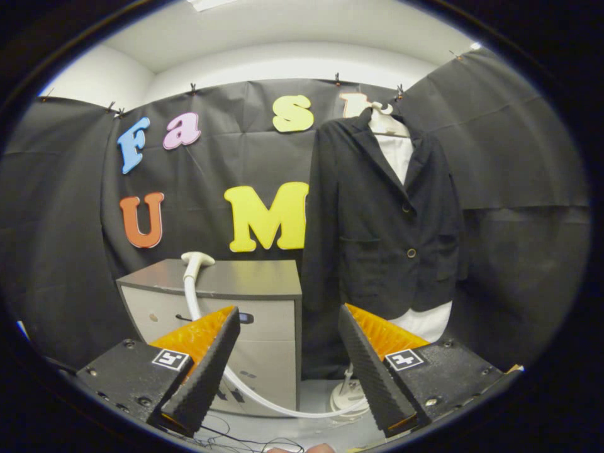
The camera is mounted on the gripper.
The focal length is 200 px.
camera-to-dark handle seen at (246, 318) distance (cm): 42.2
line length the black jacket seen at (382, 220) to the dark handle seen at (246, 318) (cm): 42.9
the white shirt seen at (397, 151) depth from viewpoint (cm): 50.2
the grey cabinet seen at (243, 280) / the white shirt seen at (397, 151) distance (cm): 60.3
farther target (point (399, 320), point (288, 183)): point (288, 183)
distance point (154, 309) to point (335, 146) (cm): 71.3
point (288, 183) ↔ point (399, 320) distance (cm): 72.7
